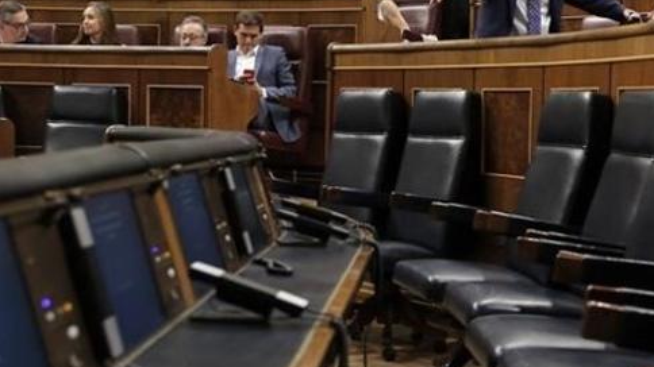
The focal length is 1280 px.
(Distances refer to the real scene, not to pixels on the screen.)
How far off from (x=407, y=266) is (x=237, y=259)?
103cm

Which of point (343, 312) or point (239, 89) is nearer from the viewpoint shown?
point (343, 312)

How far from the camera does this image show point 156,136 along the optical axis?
8.34ft

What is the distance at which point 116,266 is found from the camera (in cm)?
123

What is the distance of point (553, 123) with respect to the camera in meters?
2.72

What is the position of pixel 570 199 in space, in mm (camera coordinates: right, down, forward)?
(489, 30, 2544)

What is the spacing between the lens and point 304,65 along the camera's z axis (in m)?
4.55

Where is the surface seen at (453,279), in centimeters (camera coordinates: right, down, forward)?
(25, 19, 256)

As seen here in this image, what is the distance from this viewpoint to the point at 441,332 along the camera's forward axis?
3.27m

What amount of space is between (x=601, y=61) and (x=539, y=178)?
1.13ft

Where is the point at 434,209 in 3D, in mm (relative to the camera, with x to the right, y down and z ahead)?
(241, 59, 2882)

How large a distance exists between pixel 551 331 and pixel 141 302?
32.3 inches

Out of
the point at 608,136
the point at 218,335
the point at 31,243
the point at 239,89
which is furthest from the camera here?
the point at 239,89

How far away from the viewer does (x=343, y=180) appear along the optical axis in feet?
11.6

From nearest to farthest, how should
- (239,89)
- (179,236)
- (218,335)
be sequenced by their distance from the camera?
(218,335) < (179,236) < (239,89)

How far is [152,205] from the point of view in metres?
1.40

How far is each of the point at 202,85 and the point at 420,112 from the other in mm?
1068

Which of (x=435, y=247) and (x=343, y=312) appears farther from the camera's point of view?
(x=435, y=247)

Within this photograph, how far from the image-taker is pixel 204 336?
127 cm

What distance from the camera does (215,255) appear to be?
176 cm

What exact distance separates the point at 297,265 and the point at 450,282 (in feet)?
2.21

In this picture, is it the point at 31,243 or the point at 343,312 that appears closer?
the point at 31,243

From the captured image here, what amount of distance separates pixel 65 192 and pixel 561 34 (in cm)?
214
